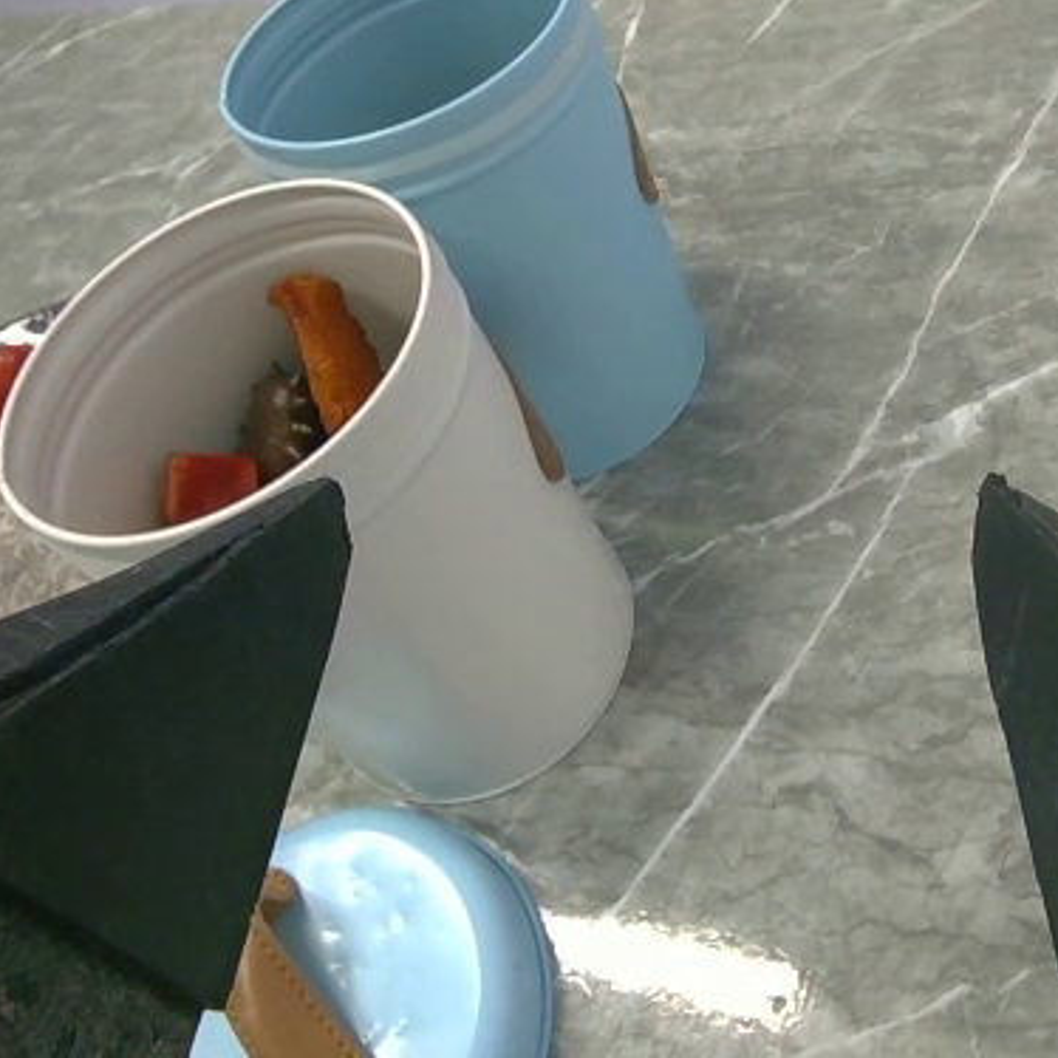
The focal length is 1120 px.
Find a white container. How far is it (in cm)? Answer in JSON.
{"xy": [485, 626], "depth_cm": 28.0}
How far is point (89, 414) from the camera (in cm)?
27.4
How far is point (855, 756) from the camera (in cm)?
30.9
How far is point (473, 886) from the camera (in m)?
0.288
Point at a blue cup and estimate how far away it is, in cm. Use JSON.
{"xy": [434, 69], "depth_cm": 37.3}
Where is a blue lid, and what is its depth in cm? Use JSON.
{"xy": [417, 929], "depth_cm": 28.1}
